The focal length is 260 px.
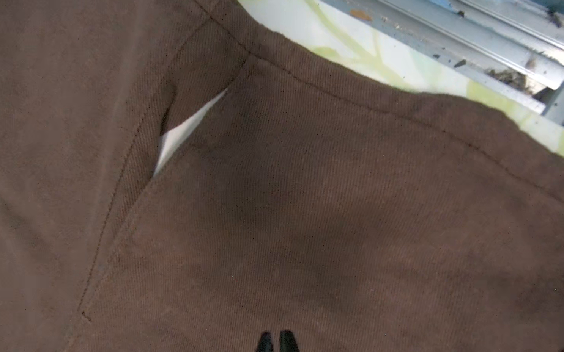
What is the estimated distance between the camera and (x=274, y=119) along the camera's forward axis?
0.14m

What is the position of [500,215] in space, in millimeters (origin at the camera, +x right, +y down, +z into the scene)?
(98, 17, 118)

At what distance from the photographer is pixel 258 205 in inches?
5.30

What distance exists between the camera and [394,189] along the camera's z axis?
4.88 inches

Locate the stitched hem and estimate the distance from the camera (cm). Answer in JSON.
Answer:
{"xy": [416, 116], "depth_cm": 12.7}

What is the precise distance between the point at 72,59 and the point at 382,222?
205 millimetres

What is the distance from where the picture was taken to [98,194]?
0.494 feet

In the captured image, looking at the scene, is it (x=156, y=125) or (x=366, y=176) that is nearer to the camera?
(x=366, y=176)

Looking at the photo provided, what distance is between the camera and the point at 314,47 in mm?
139

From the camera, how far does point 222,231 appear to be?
137 mm

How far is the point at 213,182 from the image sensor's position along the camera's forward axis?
0.14 meters

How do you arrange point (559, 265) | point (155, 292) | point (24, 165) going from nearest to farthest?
point (559, 265) → point (155, 292) → point (24, 165)

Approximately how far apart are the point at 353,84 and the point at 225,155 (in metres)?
0.07

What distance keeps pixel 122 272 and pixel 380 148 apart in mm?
158

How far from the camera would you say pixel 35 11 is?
6.73 inches

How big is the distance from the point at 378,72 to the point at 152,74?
120 millimetres

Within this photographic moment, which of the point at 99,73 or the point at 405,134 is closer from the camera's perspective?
the point at 405,134

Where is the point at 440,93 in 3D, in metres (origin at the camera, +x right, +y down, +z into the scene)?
(0.074, -0.036, 0.127)
